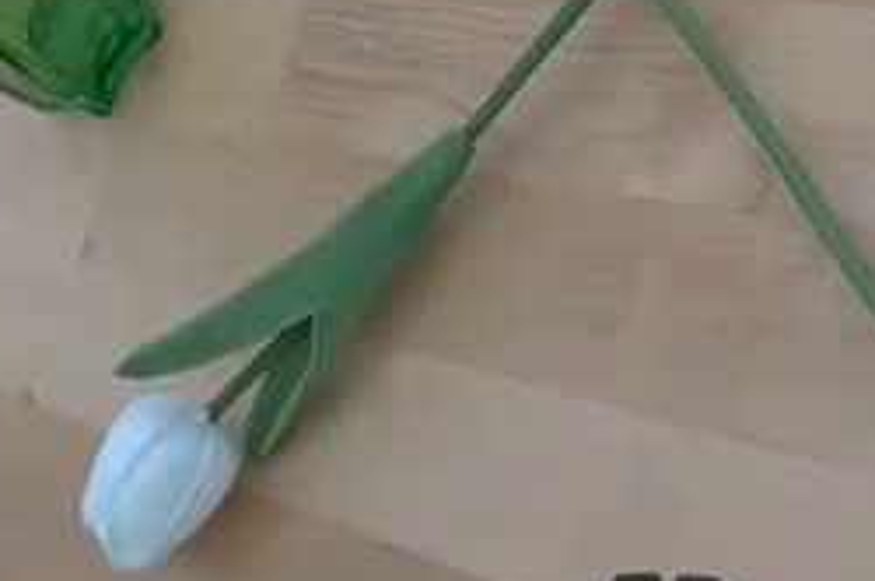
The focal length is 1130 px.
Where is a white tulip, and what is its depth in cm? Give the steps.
Location: (159, 477)
Edge pixels: (92, 537), (211, 418)
Size in pixels = √((211 − 92)² + (537 − 418)²) = 168 px
Real size ≈ 4.4 cm
Distance = focal length × real size / size in pixels = 1130 × 4.4 / 168 = 29.6 cm
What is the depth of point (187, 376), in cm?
32.1
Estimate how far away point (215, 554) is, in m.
0.307
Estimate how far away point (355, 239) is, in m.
0.273
